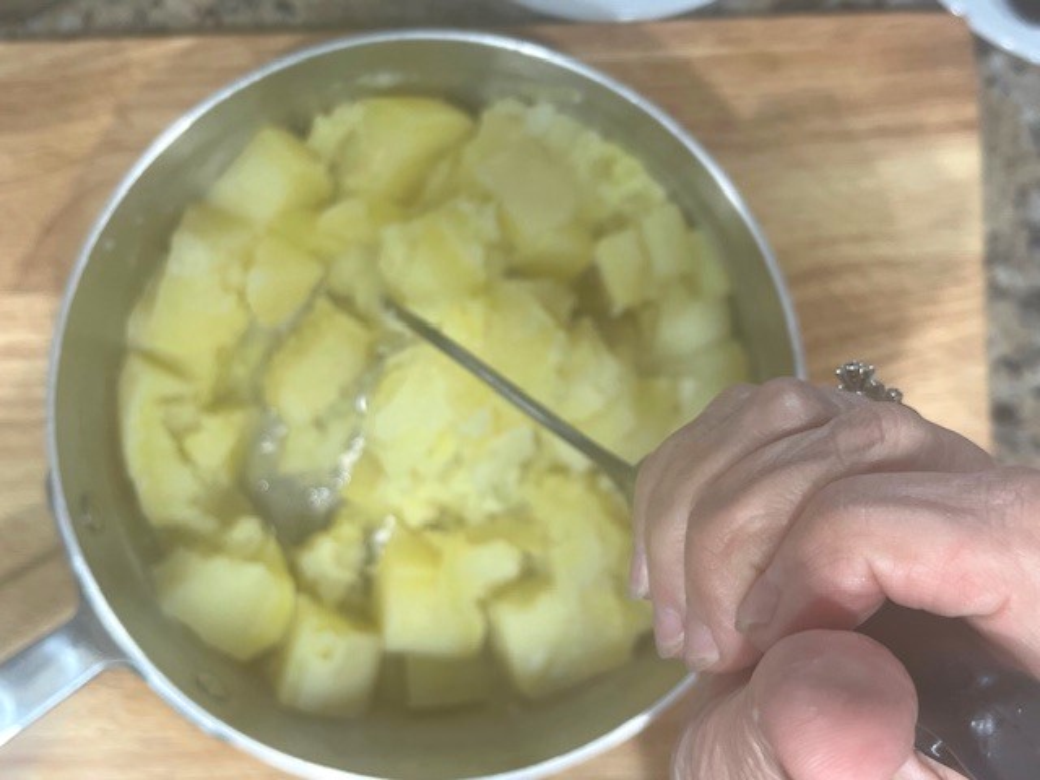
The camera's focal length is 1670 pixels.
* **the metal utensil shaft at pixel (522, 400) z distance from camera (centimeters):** 42
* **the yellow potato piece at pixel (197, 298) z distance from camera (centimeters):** 42
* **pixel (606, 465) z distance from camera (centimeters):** 41
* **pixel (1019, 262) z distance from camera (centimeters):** 47
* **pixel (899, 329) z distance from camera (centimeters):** 45
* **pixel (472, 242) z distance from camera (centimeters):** 42
